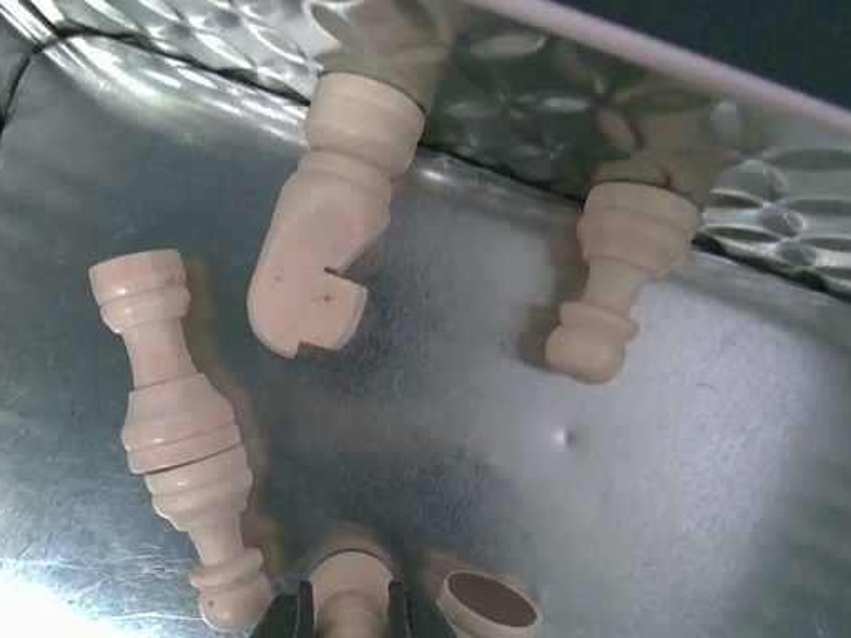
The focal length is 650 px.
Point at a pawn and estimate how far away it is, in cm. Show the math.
Position in the image: (639, 228)
Opposite edges: (562, 373), (655, 188)
Span in the image = √((655 − 562)² + (373 − 188)²) = 207 px
Physical span ≈ 2.8 cm
Distance from the camera = focal length × physical span / span in the image = 650 × 2.8 / 207 = 8.8 cm
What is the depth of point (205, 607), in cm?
9.9
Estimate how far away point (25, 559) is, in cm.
11.1
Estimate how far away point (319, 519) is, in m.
0.11
